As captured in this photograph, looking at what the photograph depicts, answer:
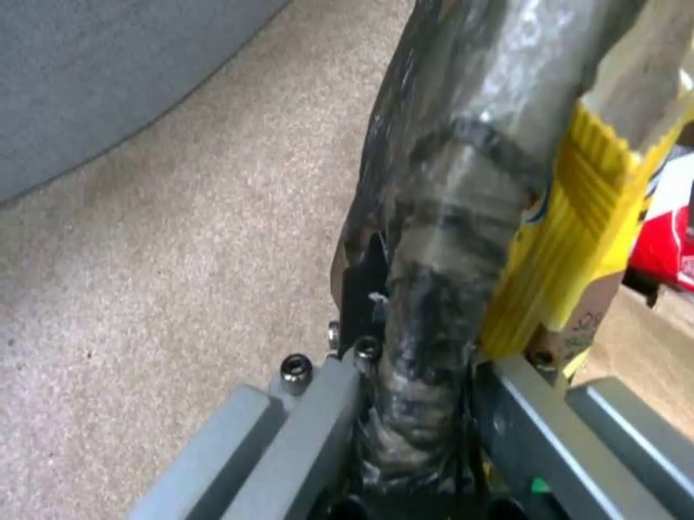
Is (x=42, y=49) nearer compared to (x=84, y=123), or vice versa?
(x=42, y=49)

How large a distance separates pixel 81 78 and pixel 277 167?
6.59 inches

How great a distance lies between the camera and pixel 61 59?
26.6 cm

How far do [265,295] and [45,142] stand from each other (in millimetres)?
218

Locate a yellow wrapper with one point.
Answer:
[571,237]

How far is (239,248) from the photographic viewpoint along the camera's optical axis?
336mm

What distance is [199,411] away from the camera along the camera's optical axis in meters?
0.30

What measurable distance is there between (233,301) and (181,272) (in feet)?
0.18

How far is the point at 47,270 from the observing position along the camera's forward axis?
32.6cm

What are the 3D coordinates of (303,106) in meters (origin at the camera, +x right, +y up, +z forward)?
(-0.042, 0.122, 0.365)

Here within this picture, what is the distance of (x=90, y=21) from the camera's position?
259mm

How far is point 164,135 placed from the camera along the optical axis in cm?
35.5

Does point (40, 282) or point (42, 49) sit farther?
point (40, 282)

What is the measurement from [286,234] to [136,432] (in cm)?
18.2

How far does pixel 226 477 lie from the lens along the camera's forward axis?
0.07 m

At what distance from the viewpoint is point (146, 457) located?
0.962 ft

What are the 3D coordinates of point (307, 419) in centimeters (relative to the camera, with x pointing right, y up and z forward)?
(-0.9, -2.8, 8.4)

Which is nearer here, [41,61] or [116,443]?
[41,61]
